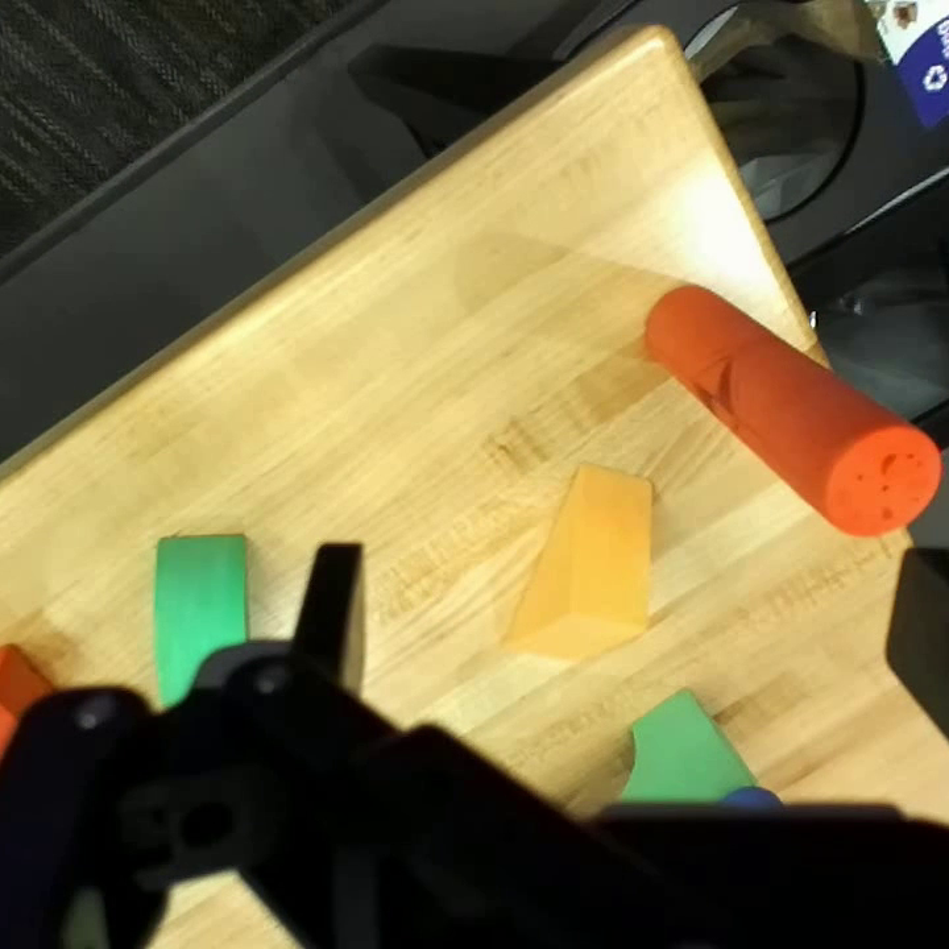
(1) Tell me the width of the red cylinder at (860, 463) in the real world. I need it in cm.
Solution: Looks like 3.5 centimeters.
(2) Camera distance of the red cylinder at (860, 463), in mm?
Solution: Roughly 281 millimeters from the viewpoint.
